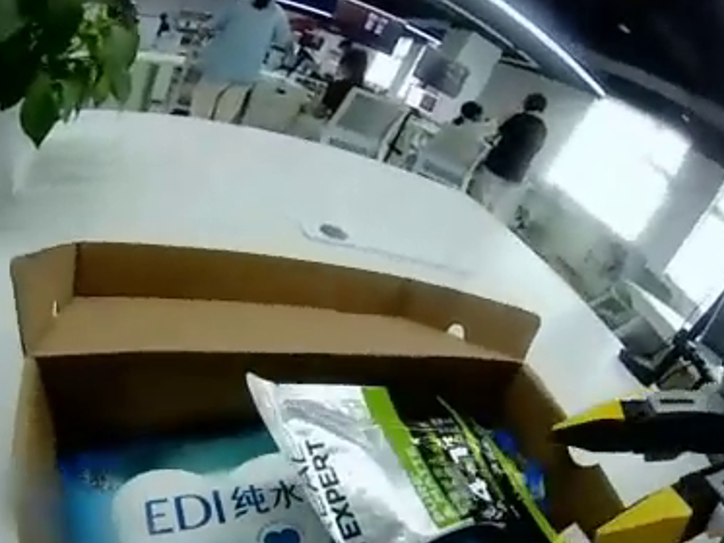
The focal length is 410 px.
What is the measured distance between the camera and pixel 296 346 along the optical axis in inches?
7.48

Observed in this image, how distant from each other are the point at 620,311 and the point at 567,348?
77.40 inches

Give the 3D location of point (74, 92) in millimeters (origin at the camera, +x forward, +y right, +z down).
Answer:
(340, -303, -226)

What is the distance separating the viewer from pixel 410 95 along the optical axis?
11.388ft

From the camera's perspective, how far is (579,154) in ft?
14.670

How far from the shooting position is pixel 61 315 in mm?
186

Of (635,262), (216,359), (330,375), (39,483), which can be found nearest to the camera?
(39,483)

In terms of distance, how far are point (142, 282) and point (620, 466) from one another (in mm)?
528

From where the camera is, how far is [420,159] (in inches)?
126.61

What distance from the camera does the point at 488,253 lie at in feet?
2.678

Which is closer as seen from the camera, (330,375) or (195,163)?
(330,375)

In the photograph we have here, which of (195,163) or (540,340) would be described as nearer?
(540,340)

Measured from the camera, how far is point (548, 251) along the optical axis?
4497 millimetres

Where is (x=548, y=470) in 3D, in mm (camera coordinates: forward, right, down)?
(226, 126, 124)

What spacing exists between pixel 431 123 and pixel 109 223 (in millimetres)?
3330

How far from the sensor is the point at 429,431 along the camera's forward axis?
17.8cm

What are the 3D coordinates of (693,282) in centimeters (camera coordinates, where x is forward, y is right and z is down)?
(321.1, 337.1, -17.9)

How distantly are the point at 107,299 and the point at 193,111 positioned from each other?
8.668ft

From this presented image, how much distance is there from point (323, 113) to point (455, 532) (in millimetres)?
2704

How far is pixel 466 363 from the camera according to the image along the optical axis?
9.54 inches

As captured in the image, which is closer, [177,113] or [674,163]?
[177,113]

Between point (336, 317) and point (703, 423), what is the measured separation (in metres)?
0.276

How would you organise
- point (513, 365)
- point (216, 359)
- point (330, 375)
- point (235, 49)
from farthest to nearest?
point (235, 49) → point (513, 365) → point (330, 375) → point (216, 359)
